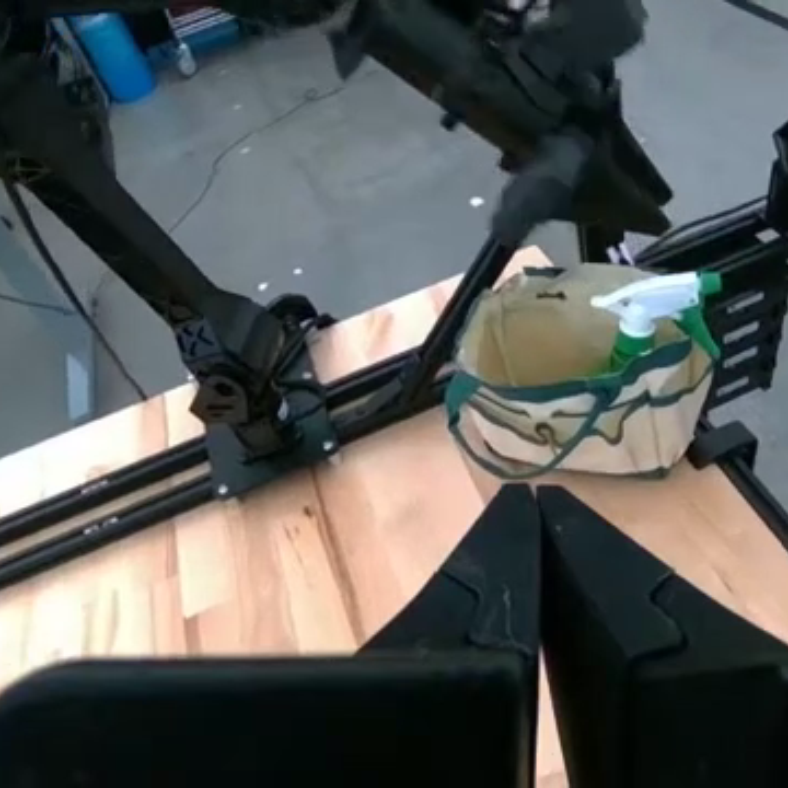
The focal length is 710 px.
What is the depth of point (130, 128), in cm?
369.3
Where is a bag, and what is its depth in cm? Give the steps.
Position in the image: (565, 414)
Edge pixels: (453, 375), (709, 367)
Span in the image = sqrt((709 - 453)^2 + (375 - 367)^2) = 256 px
Real span: about 19.6 cm
Distance from the camera = focal length * real span / span in the image = 710 * 19.6 / 256 = 54.4 cm
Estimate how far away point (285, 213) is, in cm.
277.3
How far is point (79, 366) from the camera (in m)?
2.204
